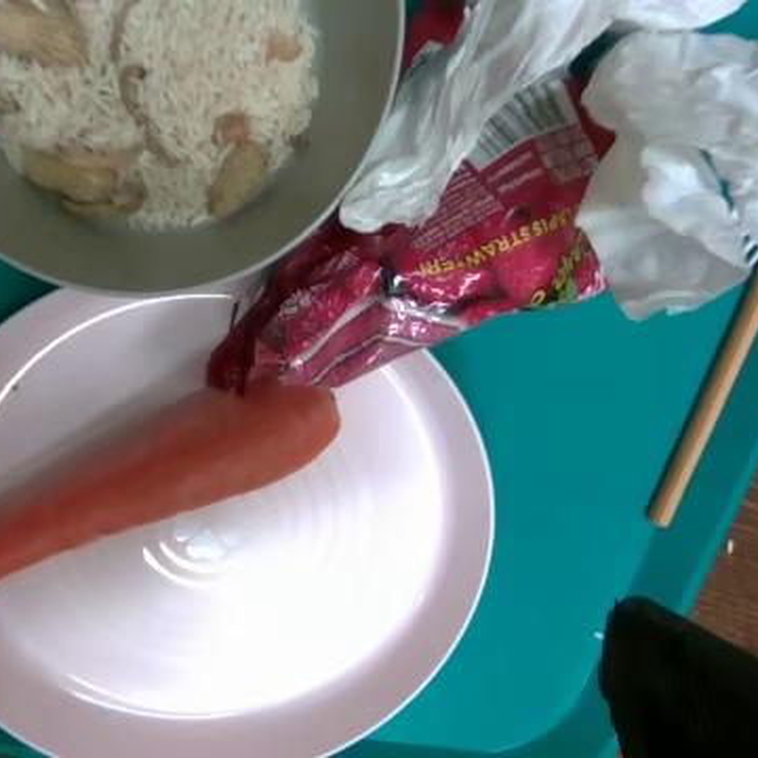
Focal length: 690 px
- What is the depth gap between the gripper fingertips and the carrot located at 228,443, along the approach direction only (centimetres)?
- Around 9.4 cm.
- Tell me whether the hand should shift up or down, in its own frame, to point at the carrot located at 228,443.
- Down.
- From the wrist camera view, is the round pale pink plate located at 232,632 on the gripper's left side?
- Yes.
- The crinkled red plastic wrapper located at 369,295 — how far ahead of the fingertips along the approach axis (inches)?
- Around 3.5 in.
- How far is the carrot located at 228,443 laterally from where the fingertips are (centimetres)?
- Left by 1.4 cm.
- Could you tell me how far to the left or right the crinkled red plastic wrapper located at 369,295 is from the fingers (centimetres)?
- Right by 2.2 cm.
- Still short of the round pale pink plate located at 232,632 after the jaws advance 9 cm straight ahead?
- Yes.
